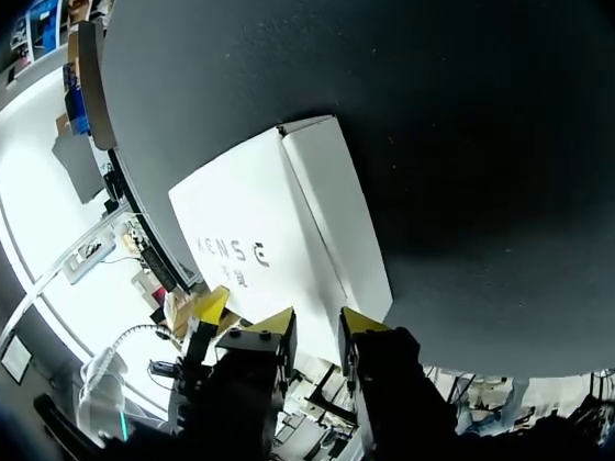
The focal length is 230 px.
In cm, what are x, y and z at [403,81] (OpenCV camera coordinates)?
(4.1, -6.5, 7.9)

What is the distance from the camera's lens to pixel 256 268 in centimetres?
14.1

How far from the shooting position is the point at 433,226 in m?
0.111

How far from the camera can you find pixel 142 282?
2.671 metres

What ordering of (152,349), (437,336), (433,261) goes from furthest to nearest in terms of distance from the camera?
(152,349), (437,336), (433,261)

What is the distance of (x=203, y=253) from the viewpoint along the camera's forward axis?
200 mm

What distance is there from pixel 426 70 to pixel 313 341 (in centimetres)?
16.7

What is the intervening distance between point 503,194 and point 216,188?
0.155m

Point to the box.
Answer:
(253, 239)

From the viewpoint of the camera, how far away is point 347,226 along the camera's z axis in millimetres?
113

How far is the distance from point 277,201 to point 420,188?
0.070m

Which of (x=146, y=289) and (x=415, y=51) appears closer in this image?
(x=415, y=51)

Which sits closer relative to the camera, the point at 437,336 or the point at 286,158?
the point at 286,158

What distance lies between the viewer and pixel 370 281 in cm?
13.1

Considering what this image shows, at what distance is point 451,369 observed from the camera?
16.6 centimetres

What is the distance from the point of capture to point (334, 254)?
0.108 meters

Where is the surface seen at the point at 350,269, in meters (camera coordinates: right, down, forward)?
(0.022, 0.020, 0.115)

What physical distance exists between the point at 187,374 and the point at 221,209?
0.160m
